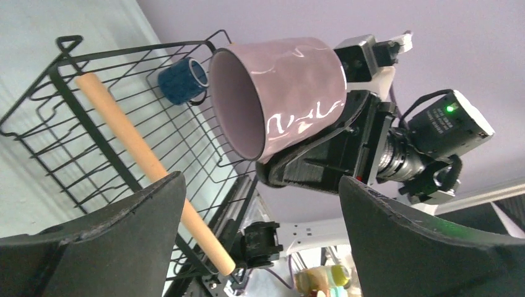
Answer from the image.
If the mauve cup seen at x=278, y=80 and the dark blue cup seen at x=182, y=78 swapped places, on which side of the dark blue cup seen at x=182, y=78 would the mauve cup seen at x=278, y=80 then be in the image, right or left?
left
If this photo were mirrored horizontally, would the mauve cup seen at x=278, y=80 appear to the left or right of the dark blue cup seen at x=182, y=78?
left
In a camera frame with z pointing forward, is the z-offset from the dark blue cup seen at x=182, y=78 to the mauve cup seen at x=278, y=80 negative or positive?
negative
